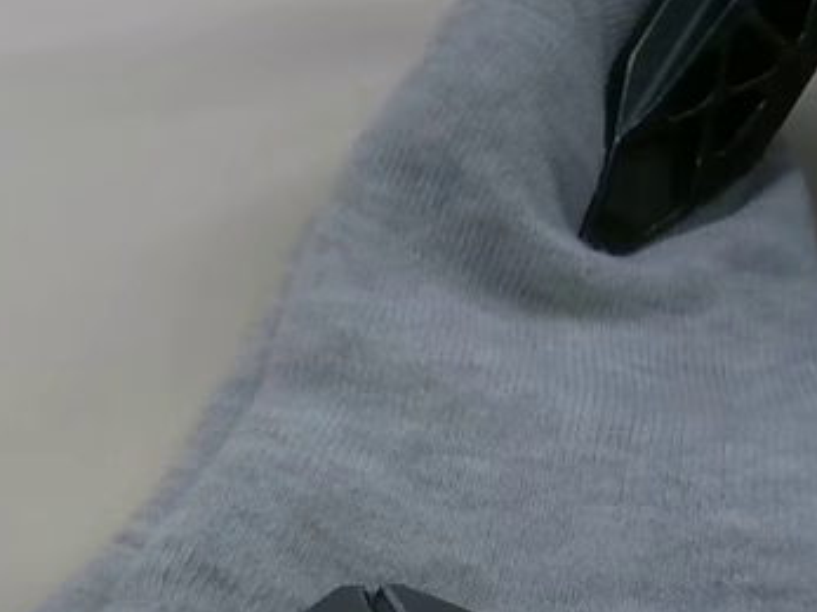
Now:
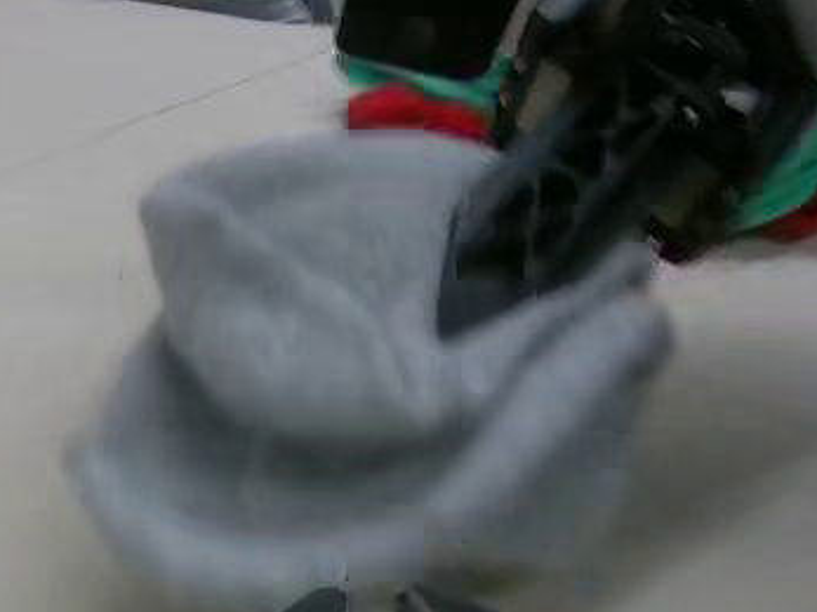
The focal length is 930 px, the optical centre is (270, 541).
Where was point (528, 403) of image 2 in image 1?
moved
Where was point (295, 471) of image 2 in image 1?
moved
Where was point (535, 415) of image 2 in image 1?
moved
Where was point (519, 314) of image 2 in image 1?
moved
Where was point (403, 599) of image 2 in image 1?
on the gripper
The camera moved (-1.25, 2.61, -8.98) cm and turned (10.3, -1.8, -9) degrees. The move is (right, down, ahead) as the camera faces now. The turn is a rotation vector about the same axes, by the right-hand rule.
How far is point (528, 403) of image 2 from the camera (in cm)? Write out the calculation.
In image 1: it moved, so can't triangulate
Depth by eye ~ 14.3 cm
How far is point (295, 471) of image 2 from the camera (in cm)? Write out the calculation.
In image 1: it moved, so can't triangulate
Depth by eye ~ 14.7 cm
